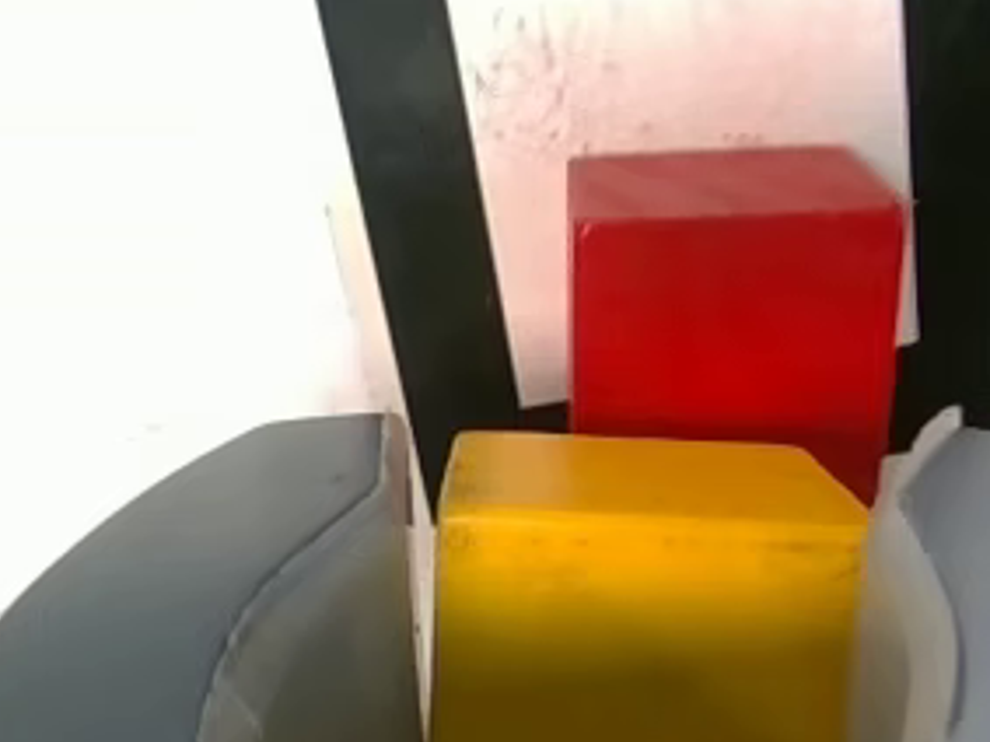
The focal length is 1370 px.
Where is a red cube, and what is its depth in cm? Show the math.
Pixel: (736, 274)
Edges: (571, 325), (893, 325)
Size in the image = 893 - 571 = 322 px
Actual size ≈ 3.9 cm
Depth = focal length · actual size / size in the image = 1370 · 3.9 / 322 = 16.6 cm
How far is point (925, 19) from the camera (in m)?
0.187
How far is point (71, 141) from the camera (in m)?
0.203
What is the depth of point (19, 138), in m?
0.204
